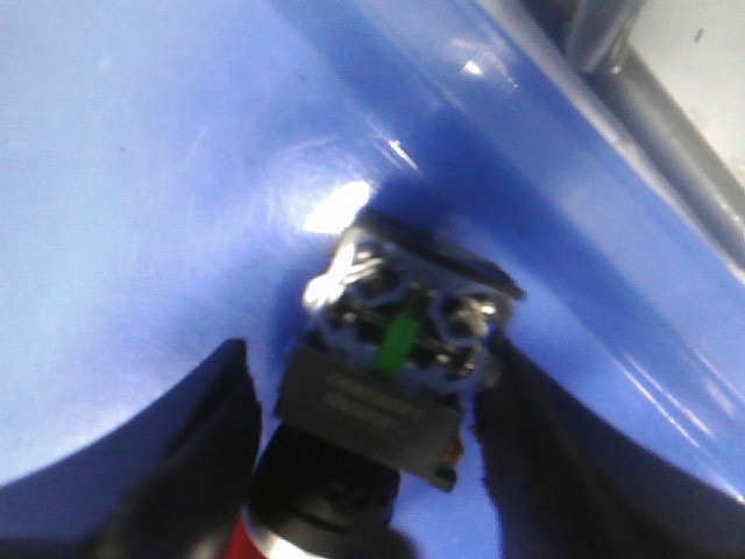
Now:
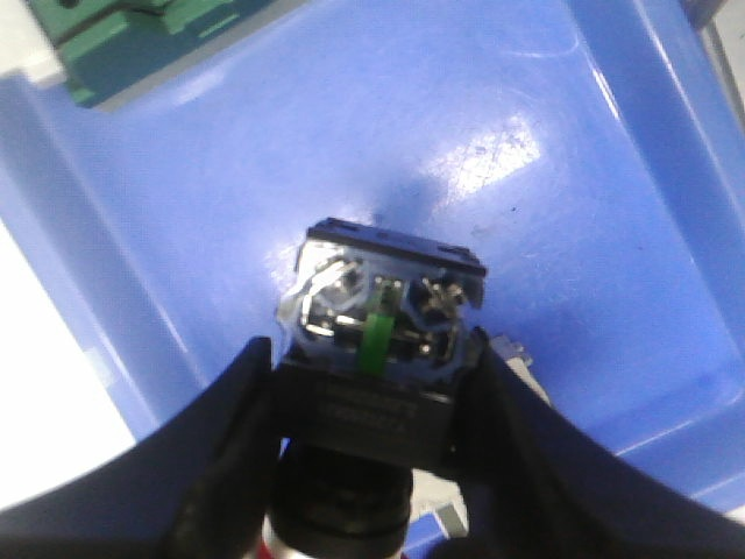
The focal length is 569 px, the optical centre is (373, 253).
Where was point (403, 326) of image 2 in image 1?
moved
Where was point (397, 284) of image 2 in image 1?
moved
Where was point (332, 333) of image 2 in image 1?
moved
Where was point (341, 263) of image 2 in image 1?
moved
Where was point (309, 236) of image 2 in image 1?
moved
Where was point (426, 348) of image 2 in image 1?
moved
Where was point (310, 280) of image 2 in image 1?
moved
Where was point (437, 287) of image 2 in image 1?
moved
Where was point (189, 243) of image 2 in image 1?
out of view
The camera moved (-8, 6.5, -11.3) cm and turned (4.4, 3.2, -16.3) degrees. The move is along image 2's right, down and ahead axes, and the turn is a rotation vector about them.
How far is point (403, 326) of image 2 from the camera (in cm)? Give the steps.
Same point in image 1: it moved, so can't triangulate
Depth by eye ≈ 10.9 cm
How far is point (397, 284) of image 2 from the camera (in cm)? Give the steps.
Same point in image 1: it moved, so can't triangulate
Depth by eye ≈ 10.9 cm
